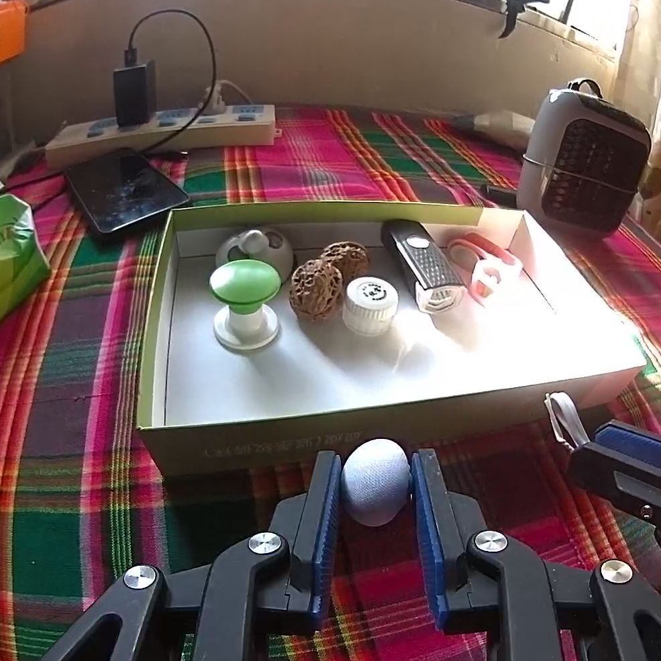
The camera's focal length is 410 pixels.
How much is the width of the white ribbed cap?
~2.8 cm
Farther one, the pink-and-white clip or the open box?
the pink-and-white clip
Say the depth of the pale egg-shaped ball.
~10.6 cm
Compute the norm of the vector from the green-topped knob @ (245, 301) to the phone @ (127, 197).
~18.2 cm
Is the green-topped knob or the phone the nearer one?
the green-topped knob
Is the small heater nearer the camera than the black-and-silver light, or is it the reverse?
the black-and-silver light
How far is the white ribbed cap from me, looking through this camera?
~20.2 cm
